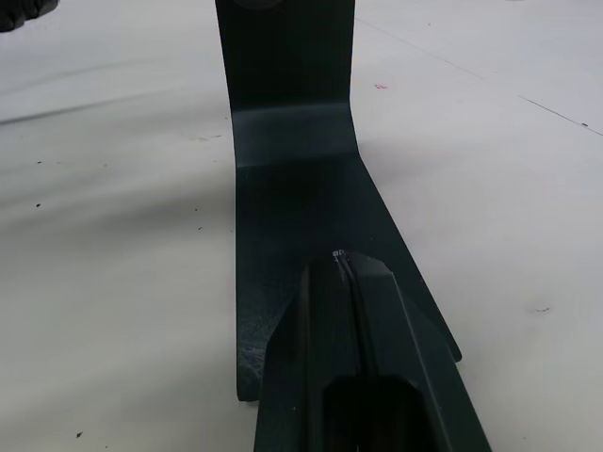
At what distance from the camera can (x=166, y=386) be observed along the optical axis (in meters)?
0.090

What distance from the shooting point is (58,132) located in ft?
0.603

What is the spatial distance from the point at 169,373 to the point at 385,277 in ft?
0.196

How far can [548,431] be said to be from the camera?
81mm

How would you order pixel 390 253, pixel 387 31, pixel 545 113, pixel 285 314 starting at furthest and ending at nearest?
pixel 387 31 → pixel 545 113 → pixel 390 253 → pixel 285 314

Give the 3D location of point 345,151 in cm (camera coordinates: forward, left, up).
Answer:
(15.3, -1.9, 3.0)

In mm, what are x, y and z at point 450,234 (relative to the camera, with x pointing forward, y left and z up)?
(125, -51, -3)

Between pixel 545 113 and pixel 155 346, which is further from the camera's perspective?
pixel 545 113

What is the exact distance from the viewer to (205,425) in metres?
0.083

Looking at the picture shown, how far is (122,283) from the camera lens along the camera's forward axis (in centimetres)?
11.4

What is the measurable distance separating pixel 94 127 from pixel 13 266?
0.299 ft

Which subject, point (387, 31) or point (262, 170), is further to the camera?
point (387, 31)

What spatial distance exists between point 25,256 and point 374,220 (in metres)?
0.119

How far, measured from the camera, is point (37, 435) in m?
0.084

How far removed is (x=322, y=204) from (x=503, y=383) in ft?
0.244

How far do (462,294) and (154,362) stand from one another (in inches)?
3.44

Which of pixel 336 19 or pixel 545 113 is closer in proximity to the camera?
pixel 336 19

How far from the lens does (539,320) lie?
0.101 meters

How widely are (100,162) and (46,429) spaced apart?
11.2cm

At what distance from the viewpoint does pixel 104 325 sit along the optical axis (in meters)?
0.104

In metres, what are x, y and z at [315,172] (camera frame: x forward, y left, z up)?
(0.143, -0.006, 0.020)

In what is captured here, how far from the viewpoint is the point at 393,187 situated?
0.144 metres

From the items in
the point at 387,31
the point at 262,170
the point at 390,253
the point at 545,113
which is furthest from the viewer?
the point at 387,31
